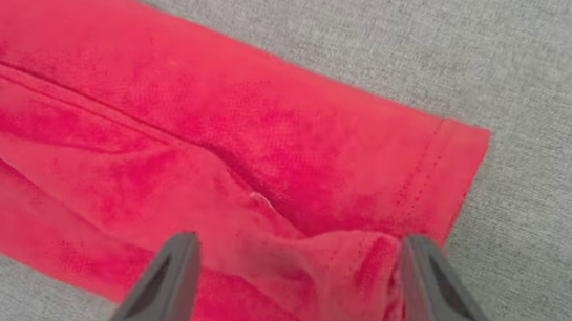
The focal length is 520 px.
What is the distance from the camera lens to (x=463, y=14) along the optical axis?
203mm

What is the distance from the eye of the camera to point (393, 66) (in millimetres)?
202

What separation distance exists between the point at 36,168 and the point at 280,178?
95 mm

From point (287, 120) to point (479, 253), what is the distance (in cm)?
8.3

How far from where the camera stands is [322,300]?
0.533 feet

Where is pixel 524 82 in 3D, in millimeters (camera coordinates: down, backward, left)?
(-29, -194, -90)

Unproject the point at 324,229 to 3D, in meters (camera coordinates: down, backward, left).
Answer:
(0.023, -0.178, -0.014)

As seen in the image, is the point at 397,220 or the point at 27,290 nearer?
the point at 397,220

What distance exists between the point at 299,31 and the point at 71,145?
0.10m

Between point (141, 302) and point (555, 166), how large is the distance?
0.16 metres

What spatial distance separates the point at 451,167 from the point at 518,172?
36mm

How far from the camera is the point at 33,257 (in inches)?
8.27

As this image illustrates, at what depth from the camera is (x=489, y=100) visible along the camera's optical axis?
0.19 metres

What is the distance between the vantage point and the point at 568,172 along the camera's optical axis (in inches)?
7.25

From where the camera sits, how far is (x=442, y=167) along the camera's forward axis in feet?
0.55

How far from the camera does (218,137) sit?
189 mm

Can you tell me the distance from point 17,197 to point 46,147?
2.7cm

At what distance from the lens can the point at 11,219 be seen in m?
0.21

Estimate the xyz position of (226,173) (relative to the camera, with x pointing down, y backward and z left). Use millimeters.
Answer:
(5, -181, 20)
